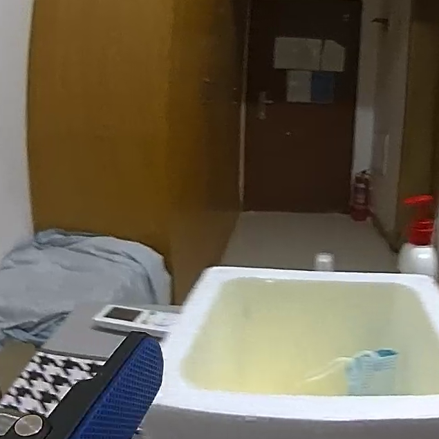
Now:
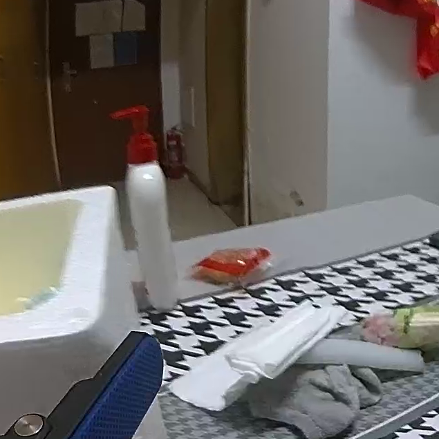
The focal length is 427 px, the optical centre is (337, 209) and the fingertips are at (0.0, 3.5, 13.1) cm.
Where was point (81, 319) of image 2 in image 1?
out of view
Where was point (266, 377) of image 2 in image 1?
out of view
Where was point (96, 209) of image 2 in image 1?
[436, 300]
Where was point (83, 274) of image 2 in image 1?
out of view
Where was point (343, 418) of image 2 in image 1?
out of view
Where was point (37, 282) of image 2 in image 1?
[350, 343]
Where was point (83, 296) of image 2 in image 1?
out of view
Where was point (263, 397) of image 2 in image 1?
out of view
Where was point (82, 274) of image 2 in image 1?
out of view
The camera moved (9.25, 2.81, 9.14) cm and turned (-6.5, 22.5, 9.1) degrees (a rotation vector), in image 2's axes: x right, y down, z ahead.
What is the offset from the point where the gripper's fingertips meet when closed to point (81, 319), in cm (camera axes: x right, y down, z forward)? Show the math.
Same point in image 1: out of view, so can't triangulate
Estimated depth ~ 11.6 cm
Right of the camera ~ -8.2 cm
Down from the camera ~ 3.5 cm
From the fingertips = (right, down, depth) - fingertips = (-8.2, 3.5, 11.6) - (0.0, 3.5, 13.1) = (-8.2, 0.0, -1.5) cm
Between the fingers? no
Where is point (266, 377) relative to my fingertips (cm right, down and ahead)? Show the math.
Same point in image 1: out of view, so can't triangulate
Estimated depth ~ 25.3 cm
Right of the camera ~ -4.5 cm
Down from the camera ~ 10.6 cm
From the fingertips = (right, down, depth) - fingertips = (-4.5, 10.6, 25.3) - (0.0, 3.5, 13.1) = (-4.5, 7.1, 12.2) cm
Between the fingers? no
